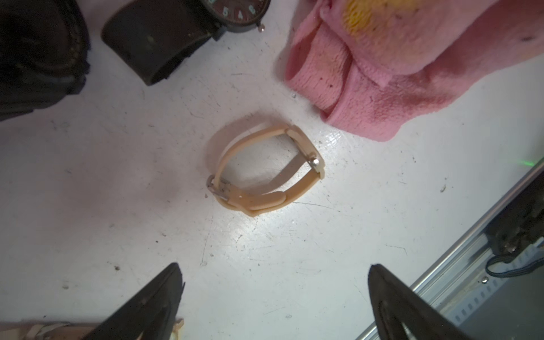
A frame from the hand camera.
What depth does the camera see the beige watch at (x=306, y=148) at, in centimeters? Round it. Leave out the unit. 10
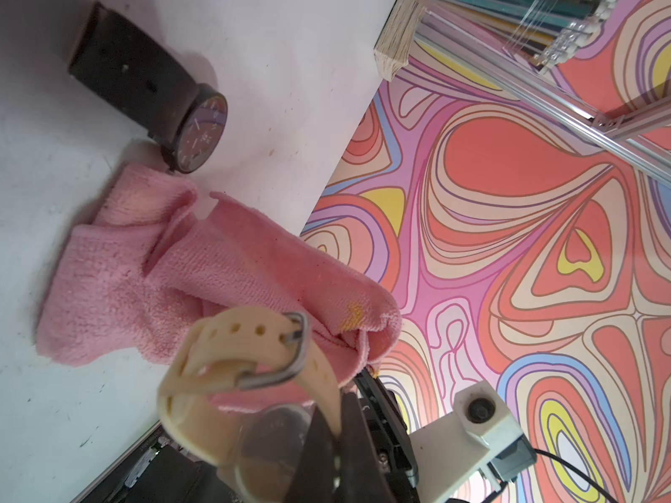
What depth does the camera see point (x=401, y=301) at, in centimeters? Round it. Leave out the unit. 61
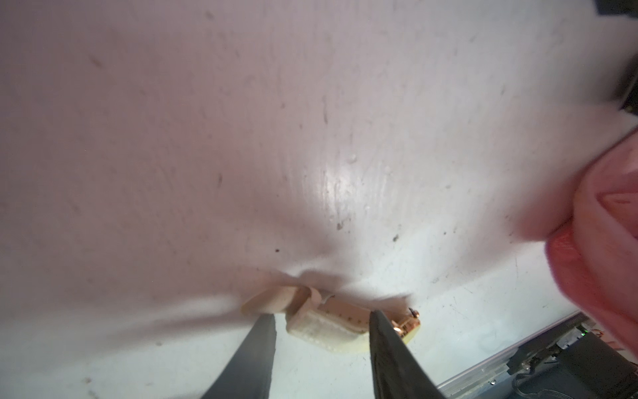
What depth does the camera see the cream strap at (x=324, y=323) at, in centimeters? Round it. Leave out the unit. 9
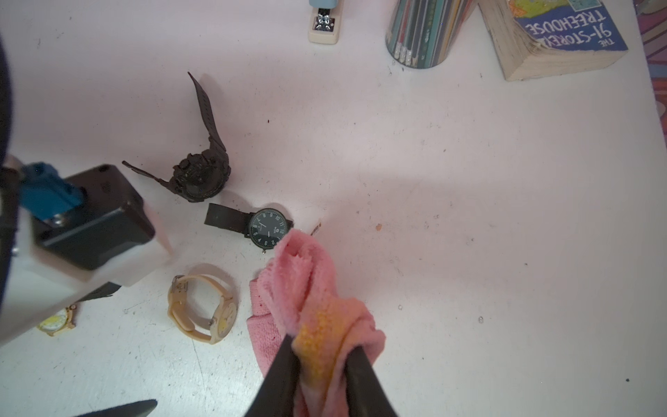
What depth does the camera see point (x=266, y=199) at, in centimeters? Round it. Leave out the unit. 26
